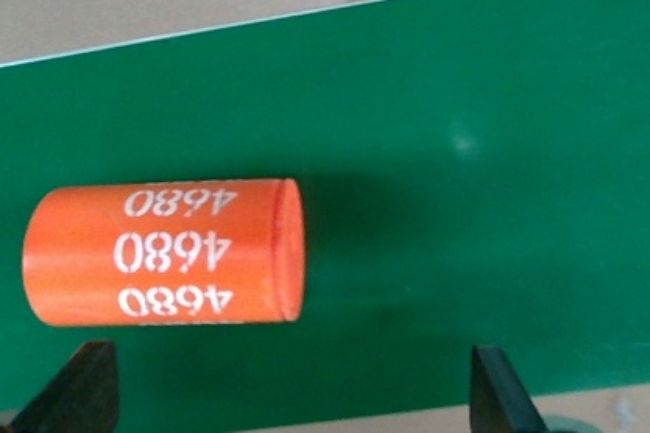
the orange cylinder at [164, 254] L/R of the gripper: left
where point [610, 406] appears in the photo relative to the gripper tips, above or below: below
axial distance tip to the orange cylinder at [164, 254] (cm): 1.6
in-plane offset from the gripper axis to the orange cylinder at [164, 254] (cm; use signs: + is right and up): -4.0, 2.5
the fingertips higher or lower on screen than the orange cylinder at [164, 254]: lower
